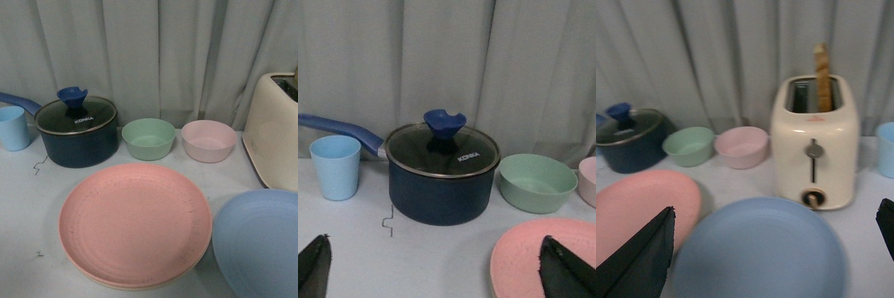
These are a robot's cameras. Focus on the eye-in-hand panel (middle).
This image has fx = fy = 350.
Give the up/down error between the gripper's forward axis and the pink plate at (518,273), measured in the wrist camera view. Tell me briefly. About 24.9 centimetres down.
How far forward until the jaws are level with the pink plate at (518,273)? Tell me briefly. About 21.5 centimetres, forward only.
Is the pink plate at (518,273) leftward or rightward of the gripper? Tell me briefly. Right, as far as I can tell.
